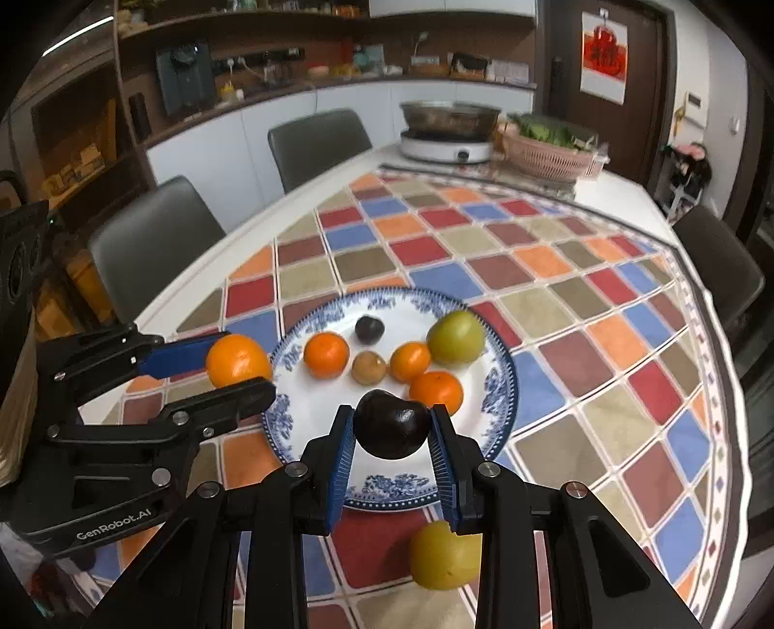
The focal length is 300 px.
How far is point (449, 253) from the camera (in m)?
0.378
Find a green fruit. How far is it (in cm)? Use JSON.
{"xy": [455, 339], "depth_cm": 23.0}
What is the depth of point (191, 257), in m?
0.677
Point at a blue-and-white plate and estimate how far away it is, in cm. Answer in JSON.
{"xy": [302, 413], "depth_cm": 23.2}
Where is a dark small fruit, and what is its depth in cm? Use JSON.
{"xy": [391, 426], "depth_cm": 10.5}
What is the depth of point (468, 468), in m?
0.078
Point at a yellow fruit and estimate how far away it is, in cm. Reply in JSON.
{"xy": [444, 560], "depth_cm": 12.4}
